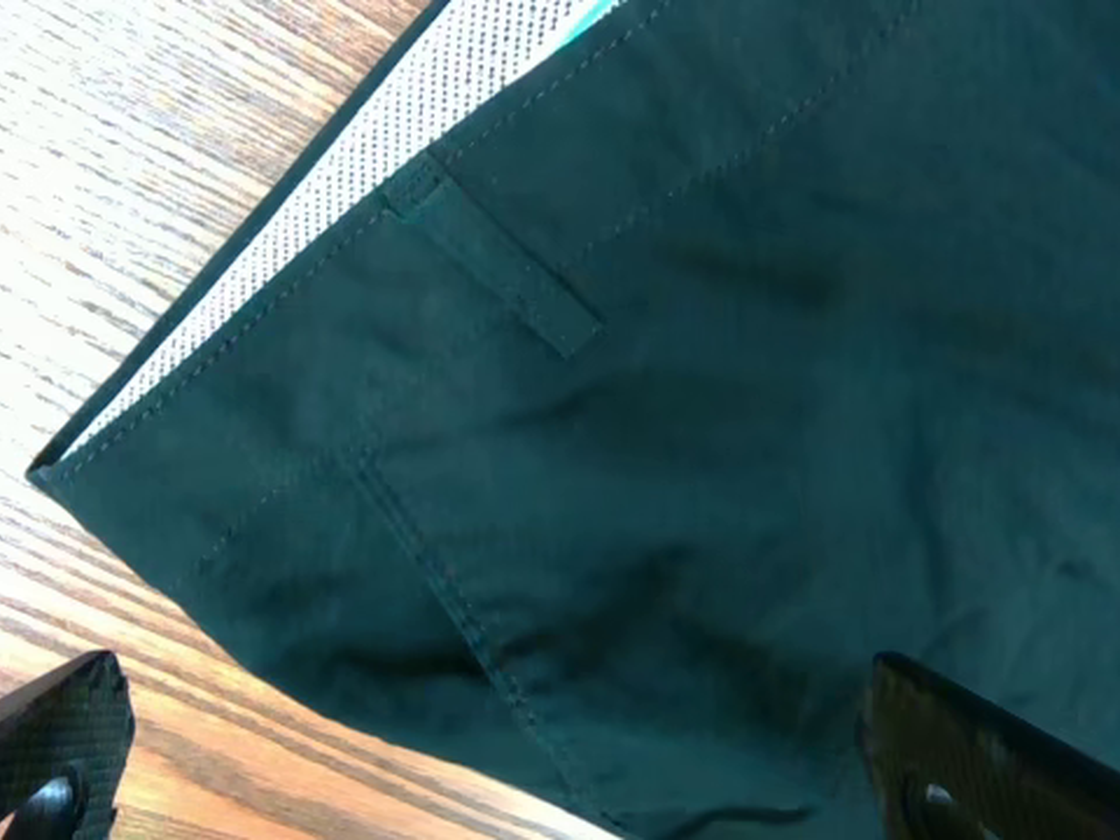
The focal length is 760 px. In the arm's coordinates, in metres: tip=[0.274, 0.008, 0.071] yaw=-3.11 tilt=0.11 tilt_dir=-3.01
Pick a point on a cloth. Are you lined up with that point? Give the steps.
Cloth: at (729, 395)
Where the gripper would land: (456, 411)
Offset right in the image ≈ 0.064 m
Offset up in the image ≈ 0.001 m
Image right, in the arm's axes = (cos(yaw), sin(yaw)) = (cos(-3.11), sin(-3.11)) = (-1.000, -0.032)
Image up, in the arm's axes = (-sin(yaw), cos(yaw)) = (0.032, -1.000)
Move = offset right × image right + offset up × image up = 0.064 × (-1.000, -0.032) + 0.001 × (0.032, -1.000) = (-0.064, -0.003) m
New position = tip + move = (0.274, 0.008) + (-0.064, -0.003) = (0.210, 0.005) m
Distance to move = √((-0.064)² + (-0.003)²) = 0.064 m
Lined up (within 0.02 m)? 0.064 ≥ 0.02, so no
